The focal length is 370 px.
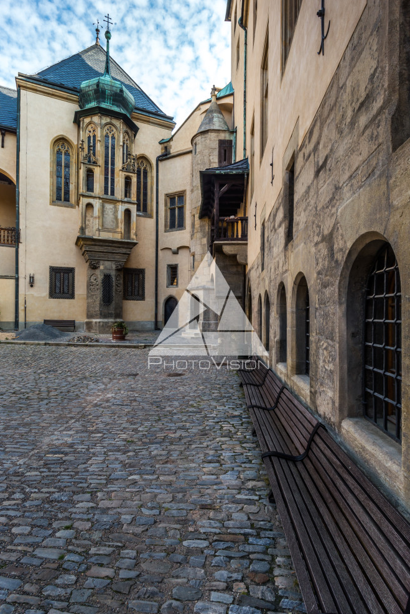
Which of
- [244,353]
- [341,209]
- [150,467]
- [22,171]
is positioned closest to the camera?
[341,209]

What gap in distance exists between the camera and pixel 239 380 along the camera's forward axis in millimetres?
8597

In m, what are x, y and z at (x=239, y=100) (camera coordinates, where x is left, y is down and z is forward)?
(-1.55, -9.33, 16.57)

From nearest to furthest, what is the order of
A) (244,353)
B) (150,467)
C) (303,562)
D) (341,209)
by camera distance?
(303,562)
(341,209)
(150,467)
(244,353)

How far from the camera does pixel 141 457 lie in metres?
4.07

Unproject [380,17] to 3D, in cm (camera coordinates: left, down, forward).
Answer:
(-103, -171, 215)

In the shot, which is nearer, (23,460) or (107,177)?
(23,460)

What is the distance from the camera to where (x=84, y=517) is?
2842 millimetres

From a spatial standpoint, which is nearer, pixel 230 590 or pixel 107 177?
pixel 230 590

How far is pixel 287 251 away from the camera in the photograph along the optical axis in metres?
5.45

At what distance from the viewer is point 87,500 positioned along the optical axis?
3115 millimetres

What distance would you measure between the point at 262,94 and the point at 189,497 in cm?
980

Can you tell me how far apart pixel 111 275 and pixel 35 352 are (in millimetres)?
8661

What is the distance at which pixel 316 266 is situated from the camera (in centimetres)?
361

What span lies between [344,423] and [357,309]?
0.89 metres

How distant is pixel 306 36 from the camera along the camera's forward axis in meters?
4.20

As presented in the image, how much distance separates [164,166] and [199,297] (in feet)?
42.8

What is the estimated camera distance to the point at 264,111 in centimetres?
950

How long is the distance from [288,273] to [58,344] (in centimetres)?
1302

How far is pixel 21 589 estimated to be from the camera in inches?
82.8

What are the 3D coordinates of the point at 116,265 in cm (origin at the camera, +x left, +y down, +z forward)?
(521, -246, 2150)

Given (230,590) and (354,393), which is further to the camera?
(354,393)

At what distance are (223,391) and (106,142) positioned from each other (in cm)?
1920
